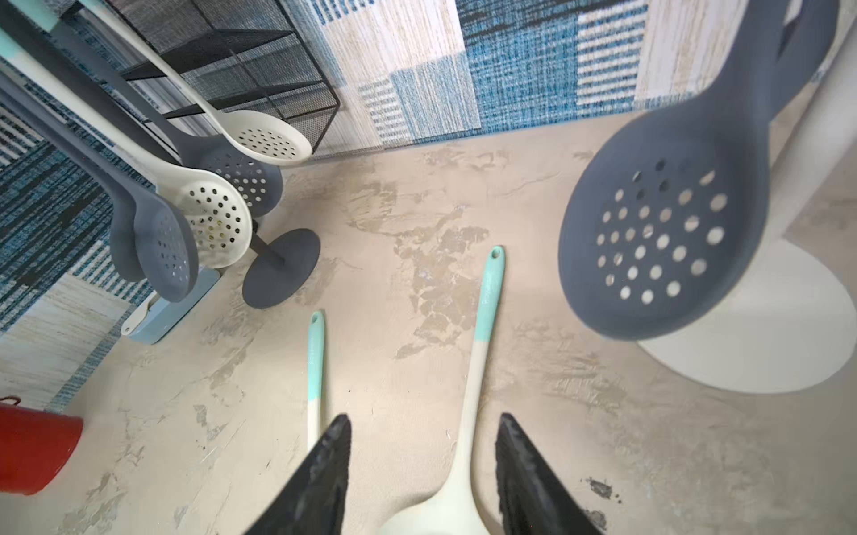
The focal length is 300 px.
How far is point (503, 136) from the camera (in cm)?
45.4
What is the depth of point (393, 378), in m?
0.31
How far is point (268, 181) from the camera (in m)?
0.39
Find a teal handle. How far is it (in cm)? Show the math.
Location: (495, 264)
Endpoints: (481, 341), (498, 245)
Apparent size = √((498 − 481)² + (341 − 245)²) = 97 px
Actual size ≈ 10.6 cm
Depth = focal length × actual size ÷ apparent size = 300 × 10.6 ÷ 97 = 32.8 cm
